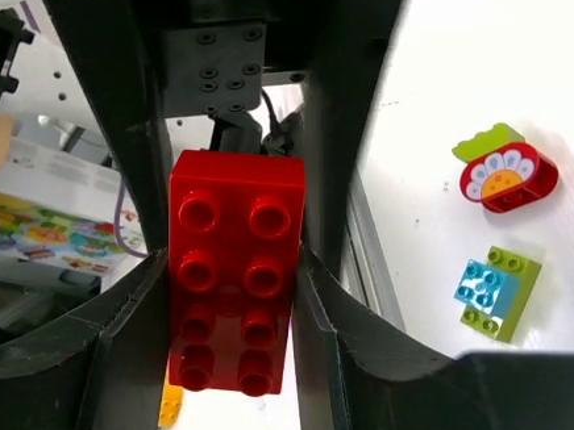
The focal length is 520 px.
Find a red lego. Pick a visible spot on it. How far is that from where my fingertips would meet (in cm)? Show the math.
Where the fingertips would meet: at (232, 256), depth ≈ 14.9 cm
Red lego: at (229, 234), depth ≈ 12.3 cm
Forward = object depth − fingertip depth = 12.3 − 14.9 = -2.6 cm
Right of the fingertips ≈ 0.0 cm
Down from the fingertips ≈ -0.8 cm
Distance = √(forward² + right² + down²) = √((-2.6)² + 0.0² + (-0.8)²) = 2.7 cm
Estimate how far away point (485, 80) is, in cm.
46.5
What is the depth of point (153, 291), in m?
0.112
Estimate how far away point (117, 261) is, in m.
0.992
